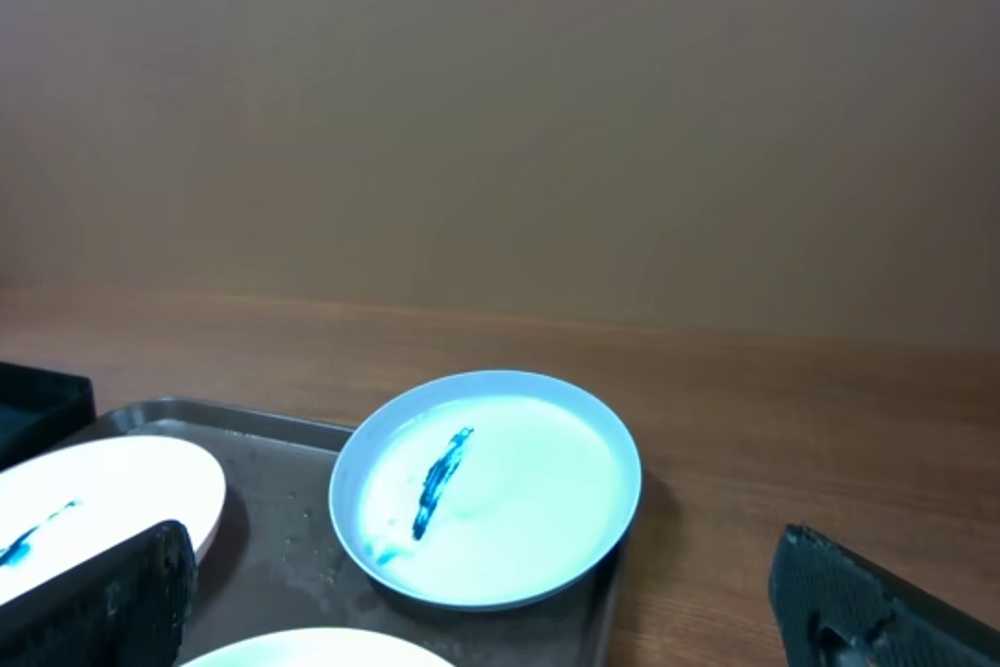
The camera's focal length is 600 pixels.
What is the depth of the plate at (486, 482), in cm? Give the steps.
Actual size ≈ 18.0 cm
Edges: (330, 490), (639, 490)
Apparent size = 639 − 330 = 309 px
Depth = focal length × actual size / apparent size = 600 × 18.0 / 309 = 35.0 cm
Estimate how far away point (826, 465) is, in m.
0.40
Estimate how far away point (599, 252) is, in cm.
59.7
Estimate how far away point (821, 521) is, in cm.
35.5
